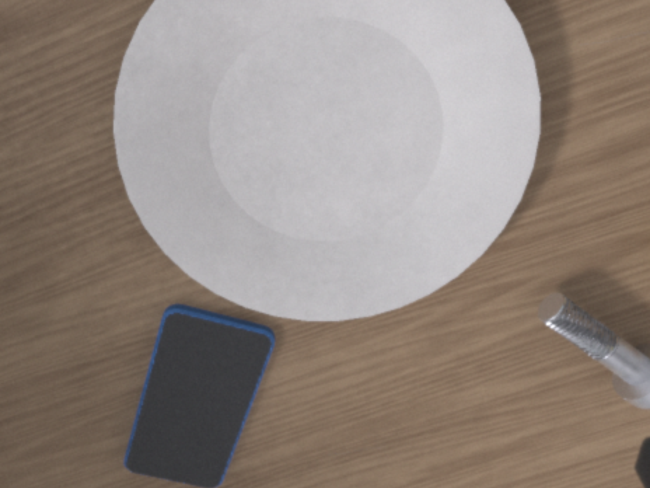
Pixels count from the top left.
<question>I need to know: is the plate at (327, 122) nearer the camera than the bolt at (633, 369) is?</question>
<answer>yes</answer>
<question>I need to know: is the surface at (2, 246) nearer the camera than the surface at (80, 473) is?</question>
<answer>yes</answer>
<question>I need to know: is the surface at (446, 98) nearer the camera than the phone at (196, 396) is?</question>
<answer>yes</answer>
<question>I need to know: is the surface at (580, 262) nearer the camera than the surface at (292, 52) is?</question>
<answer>no</answer>
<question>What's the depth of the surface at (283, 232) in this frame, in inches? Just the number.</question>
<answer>15.7</answer>
